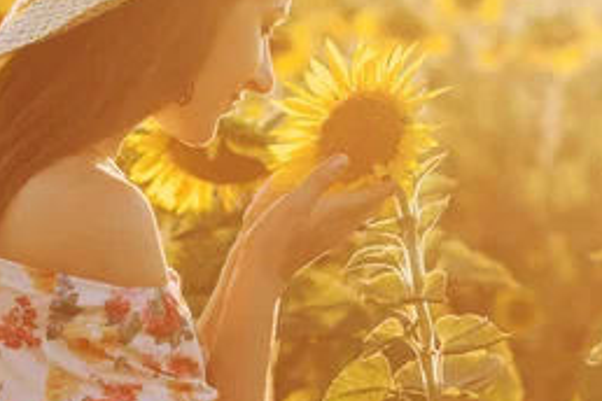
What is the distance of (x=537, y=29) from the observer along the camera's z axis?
842 centimetres

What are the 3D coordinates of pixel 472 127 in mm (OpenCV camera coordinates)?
(788, -338, 8097)

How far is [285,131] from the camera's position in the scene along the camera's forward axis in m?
2.62

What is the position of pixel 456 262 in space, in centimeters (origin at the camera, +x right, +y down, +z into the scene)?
(29, 11, 324)

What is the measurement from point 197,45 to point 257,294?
361 millimetres

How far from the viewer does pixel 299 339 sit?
10.5ft

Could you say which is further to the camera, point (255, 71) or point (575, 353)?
point (575, 353)

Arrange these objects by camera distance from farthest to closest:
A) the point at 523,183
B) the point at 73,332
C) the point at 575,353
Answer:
the point at 523,183, the point at 575,353, the point at 73,332

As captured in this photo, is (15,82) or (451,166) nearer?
(15,82)

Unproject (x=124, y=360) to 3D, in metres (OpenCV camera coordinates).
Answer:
(-0.23, 0.21, 2.29)

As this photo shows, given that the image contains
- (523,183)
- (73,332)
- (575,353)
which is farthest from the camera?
(523,183)

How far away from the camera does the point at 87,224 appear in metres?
2.34

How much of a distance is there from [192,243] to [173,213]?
0.93 feet

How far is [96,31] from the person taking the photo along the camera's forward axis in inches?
96.3

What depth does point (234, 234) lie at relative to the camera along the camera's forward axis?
3454 mm

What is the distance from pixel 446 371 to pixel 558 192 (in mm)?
3859

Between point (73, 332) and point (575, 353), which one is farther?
point (575, 353)

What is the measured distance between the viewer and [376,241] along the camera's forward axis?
326cm

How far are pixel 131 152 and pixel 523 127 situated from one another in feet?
15.8

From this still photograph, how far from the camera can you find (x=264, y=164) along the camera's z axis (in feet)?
11.3

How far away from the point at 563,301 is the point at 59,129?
3490mm

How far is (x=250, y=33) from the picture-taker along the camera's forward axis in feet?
8.23

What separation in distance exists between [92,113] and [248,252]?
287mm
